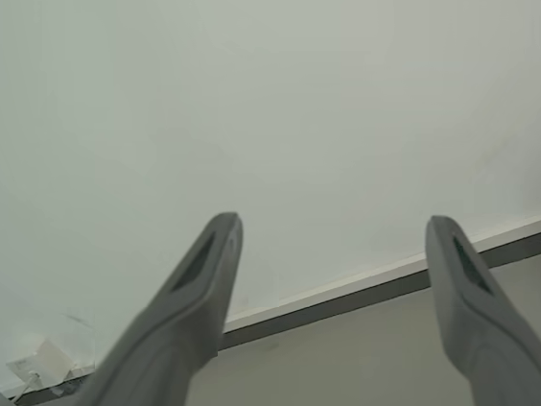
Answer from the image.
What's the camera depth reading for the spot at x=31, y=82? [inches] 28.3 in
What's the camera depth reading for the spot at x=346, y=370? [inches] 29.7 in
What's the camera depth reading for the spot at x=471, y=194? [inches] 27.0 in
